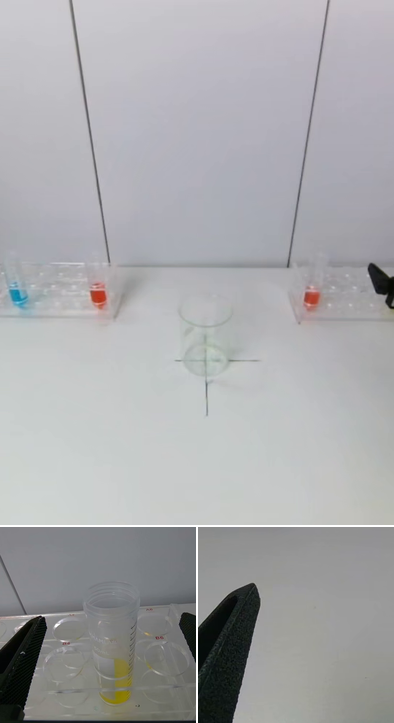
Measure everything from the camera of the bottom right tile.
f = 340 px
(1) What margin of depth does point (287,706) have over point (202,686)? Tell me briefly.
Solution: 170 mm behind.
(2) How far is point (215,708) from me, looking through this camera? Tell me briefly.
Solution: Roughly 90 mm.
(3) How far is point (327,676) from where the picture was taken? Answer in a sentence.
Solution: The camera is 263 mm from point (327,676).
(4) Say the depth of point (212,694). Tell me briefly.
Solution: Approximately 88 mm.
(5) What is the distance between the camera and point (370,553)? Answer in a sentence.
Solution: It's about 370 mm away.
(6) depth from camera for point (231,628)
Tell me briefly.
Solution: About 100 mm from the camera.
